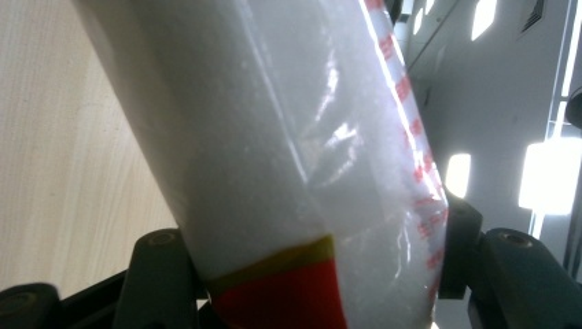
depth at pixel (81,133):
0.7 ft
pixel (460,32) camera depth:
8.8 ft
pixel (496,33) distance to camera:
7.8 ft
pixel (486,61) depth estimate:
8.0 ft
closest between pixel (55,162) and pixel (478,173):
pixel (55,162)
